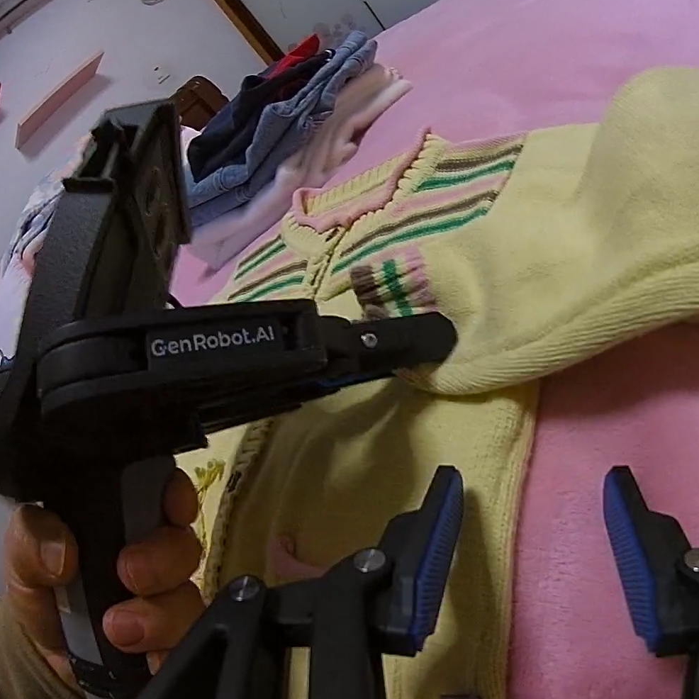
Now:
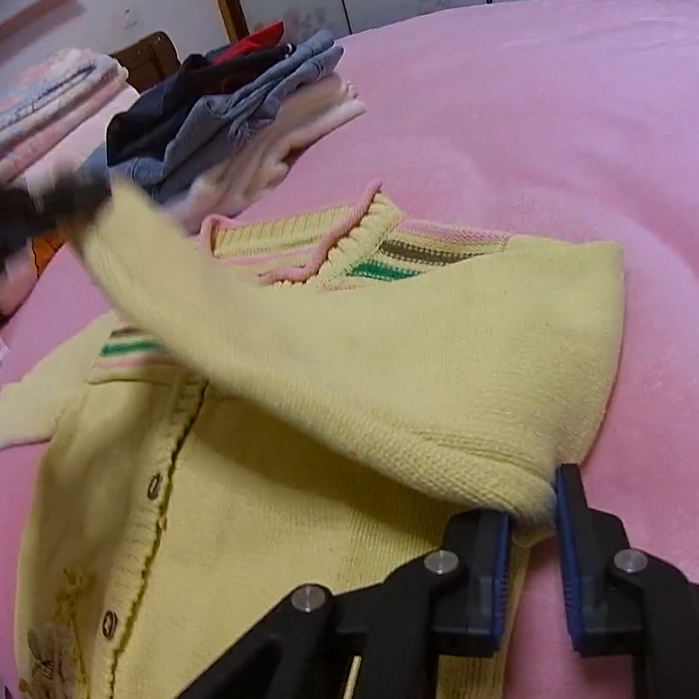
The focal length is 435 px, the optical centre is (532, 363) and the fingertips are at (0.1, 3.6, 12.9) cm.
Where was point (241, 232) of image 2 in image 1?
[327, 194]
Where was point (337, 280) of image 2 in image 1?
[407, 197]
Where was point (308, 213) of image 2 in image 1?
[379, 164]
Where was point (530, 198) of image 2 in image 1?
[552, 111]
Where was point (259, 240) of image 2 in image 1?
[343, 195]
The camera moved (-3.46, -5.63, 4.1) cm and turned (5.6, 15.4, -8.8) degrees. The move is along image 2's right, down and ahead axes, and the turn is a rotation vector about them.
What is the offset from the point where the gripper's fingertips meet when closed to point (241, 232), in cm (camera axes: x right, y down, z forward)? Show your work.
In image 1: (327, 194)
Lens distortion: too large to triangulate
Depth by eye ~ 23.4 cm
Right of the camera ~ -19.5 cm
Down from the camera ~ -8.8 cm
Offset = (right, down, depth) - fingertips = (-19.5, -8.8, 23.4) - (0.1, 3.6, 12.9) = (-19.6, -12.4, 10.5) cm
If I closed now, would that point be between the fingertips? no
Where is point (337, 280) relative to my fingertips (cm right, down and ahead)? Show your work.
In image 1: (407, 197)
Lens distortion: too large to triangulate
Depth by eye ~ 19.2 cm
Right of the camera ~ -9.4 cm
Down from the camera ~ -4.0 cm
Offset = (right, down, depth) - fingertips = (-9.4, -4.0, 19.2) - (0.1, 3.6, 12.9) = (-9.5, -7.6, 6.3) cm
If I closed now, would that point be between the fingertips? no
